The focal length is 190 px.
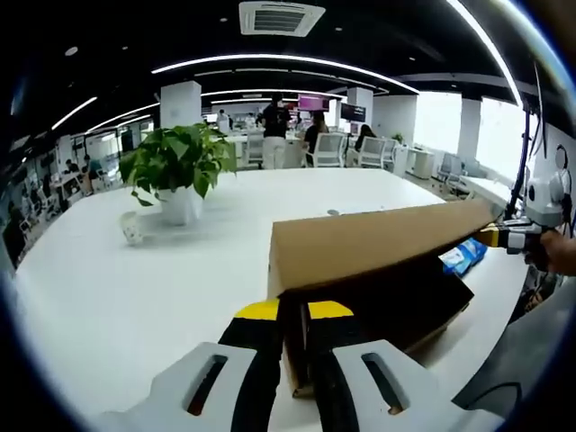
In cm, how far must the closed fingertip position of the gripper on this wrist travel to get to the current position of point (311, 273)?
3.7

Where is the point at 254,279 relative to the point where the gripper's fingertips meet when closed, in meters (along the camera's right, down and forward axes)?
(-0.076, 0.076, 0.226)

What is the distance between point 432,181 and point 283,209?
491.4cm

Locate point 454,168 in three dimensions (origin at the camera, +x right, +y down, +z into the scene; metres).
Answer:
(3.396, -0.970, 2.877)

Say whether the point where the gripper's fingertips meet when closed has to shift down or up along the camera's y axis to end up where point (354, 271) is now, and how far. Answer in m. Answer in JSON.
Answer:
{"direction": "up", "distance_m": 0.019}

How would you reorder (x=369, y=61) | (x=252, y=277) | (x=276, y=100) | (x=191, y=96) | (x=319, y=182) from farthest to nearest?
1. (x=191, y=96)
2. (x=369, y=61)
3. (x=276, y=100)
4. (x=319, y=182)
5. (x=252, y=277)

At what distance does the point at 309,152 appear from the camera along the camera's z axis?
2.764 metres

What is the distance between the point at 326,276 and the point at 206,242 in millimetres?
427

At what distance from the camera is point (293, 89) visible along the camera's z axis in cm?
560.5

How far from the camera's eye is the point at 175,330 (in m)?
0.221

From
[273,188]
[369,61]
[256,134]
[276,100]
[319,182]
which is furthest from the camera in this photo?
[369,61]

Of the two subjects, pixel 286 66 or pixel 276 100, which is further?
pixel 286 66

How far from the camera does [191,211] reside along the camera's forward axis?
506 mm

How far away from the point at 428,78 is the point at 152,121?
755.8 cm

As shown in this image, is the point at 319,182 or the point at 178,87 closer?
the point at 319,182

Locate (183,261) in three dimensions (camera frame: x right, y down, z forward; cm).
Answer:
(-25.6, 10.8, 37.4)

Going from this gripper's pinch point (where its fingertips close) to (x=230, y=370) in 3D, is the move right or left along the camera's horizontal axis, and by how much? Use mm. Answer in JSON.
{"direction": "left", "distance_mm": 19}

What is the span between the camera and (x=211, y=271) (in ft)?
1.176

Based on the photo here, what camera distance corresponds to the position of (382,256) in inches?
4.17

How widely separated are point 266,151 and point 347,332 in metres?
2.917

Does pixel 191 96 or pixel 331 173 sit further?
pixel 191 96

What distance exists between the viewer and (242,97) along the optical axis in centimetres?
531.1

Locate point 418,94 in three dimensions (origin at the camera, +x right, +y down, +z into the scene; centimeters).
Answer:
(382.4, -370.6, 409.3)

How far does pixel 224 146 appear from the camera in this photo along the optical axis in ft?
1.745

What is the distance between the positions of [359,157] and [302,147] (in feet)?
3.204

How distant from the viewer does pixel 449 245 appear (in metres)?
0.119

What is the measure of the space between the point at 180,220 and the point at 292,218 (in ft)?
1.135
